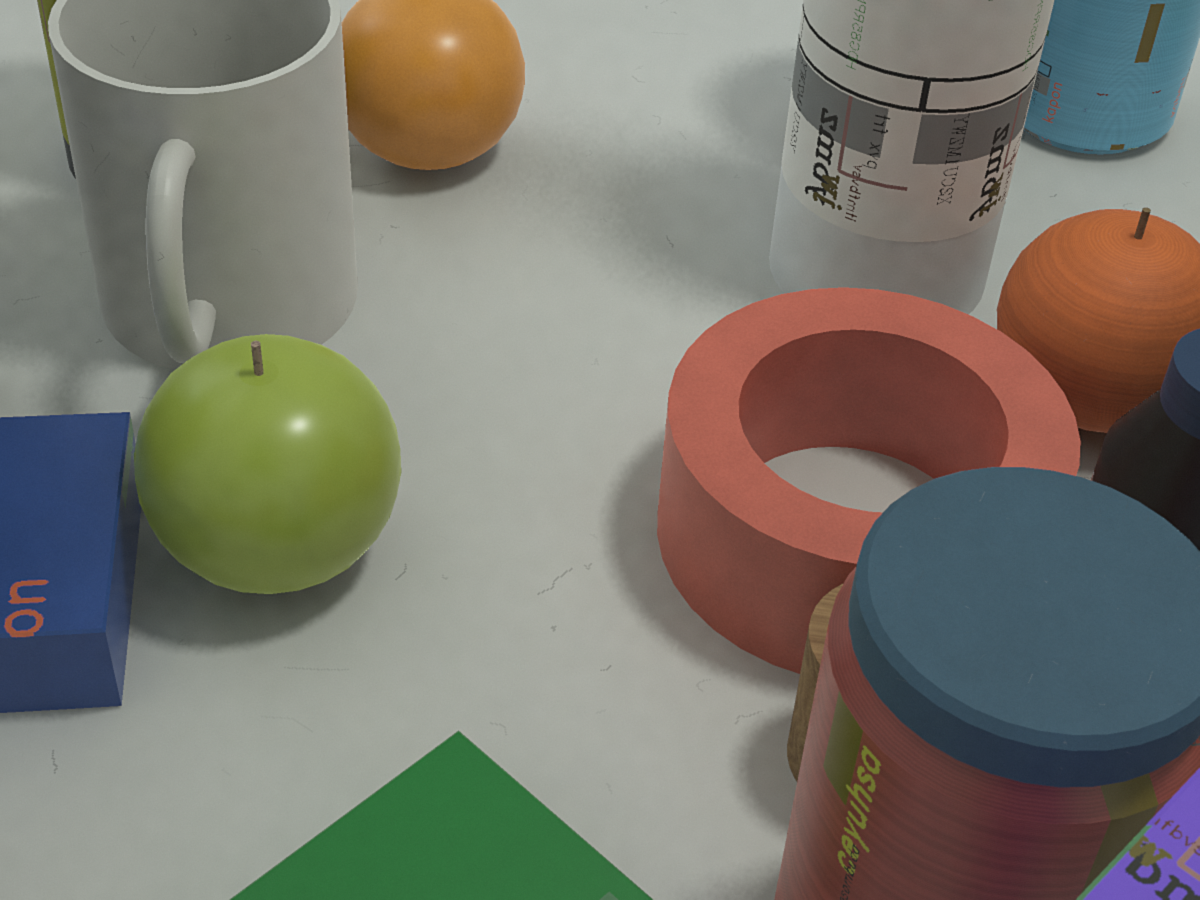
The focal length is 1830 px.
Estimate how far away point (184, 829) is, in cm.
46.2
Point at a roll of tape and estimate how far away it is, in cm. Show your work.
Position in the image: (829, 395)
Opposite edges: (665, 564), (994, 328)
Size in the image = √((994 - 665)² + (564 - 328)²) = 405 px
Physical size ≈ 12.1 cm
Distance from the camera = focal length × physical size / size in the image = 1830 × 12.1 / 405 = 54.7 cm
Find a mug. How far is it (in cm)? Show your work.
Position in the image: (212, 157)
Opposite edges: (78, 187), (350, 170)
Size in the image = √((350 - 78)² + (187 - 170)²) = 273 px
Physical size ≈ 8.3 cm
Distance from the camera = focal length × physical size / size in the image = 1830 × 8.3 / 273 = 55.6 cm
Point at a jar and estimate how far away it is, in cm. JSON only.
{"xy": [998, 694], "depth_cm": 33.3}
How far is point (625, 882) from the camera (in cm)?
42.5
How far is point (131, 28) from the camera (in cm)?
58.1
